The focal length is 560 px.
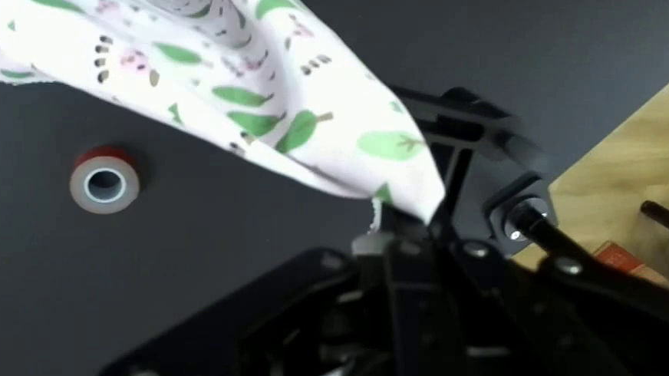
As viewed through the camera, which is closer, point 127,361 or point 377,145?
point 127,361

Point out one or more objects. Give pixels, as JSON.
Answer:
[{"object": "white leaf-print towel", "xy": [247, 83]}]

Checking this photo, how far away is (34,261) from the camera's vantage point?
47.8 centimetres

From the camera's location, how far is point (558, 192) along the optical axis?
176.2 centimetres

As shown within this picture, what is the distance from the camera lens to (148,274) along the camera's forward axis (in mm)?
523

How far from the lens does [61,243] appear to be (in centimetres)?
48.0

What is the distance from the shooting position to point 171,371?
88 mm

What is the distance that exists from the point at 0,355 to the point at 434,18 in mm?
500

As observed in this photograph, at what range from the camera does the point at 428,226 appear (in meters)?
0.144

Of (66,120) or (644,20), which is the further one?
(644,20)

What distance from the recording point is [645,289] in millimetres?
116

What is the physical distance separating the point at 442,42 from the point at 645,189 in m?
1.661

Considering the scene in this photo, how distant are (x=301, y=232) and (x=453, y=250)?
437 mm

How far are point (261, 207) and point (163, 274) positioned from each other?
0.368ft

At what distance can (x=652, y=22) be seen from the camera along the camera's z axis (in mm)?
606

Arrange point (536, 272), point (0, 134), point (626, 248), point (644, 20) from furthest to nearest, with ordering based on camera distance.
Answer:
point (626, 248) → point (644, 20) → point (0, 134) → point (536, 272)

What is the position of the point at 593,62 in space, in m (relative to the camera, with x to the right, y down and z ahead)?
(0.273, -0.133, 0.602)

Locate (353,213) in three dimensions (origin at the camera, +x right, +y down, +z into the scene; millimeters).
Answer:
(19, 26, 577)
